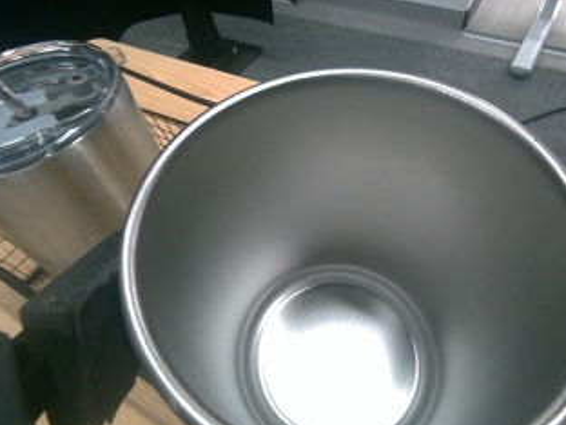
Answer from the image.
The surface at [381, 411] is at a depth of 9.5 centimeters.
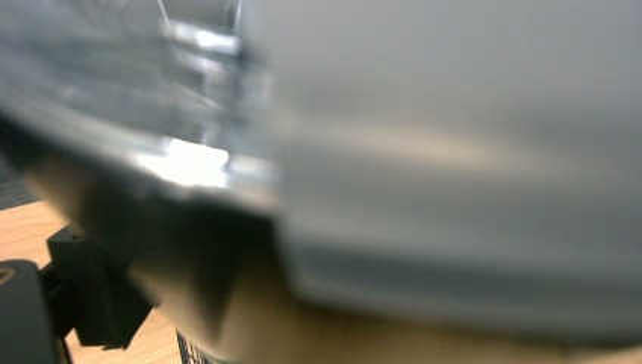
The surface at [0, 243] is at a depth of 30.0 centimeters.
